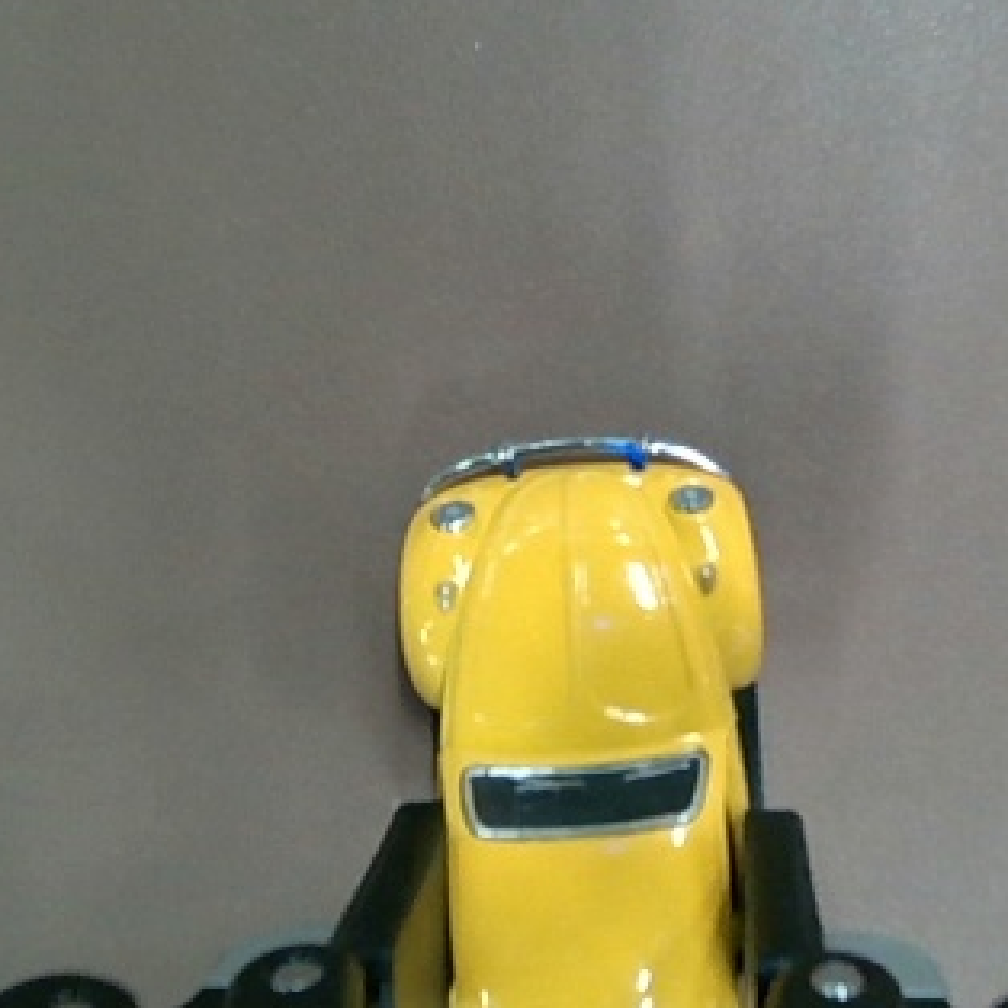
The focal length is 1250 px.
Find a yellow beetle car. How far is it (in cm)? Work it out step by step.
Pixel: (576, 569)
Edges: (447, 815), (739, 815)
Apparent span = 739 - 447 = 292 px
Actual span ~ 3.5 cm
Distance = focal length * actual span / apparent span = 1250 * 3.5 / 292 = 15.0 cm
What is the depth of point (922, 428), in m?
0.179
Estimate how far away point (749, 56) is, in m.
0.175
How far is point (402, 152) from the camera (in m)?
0.173
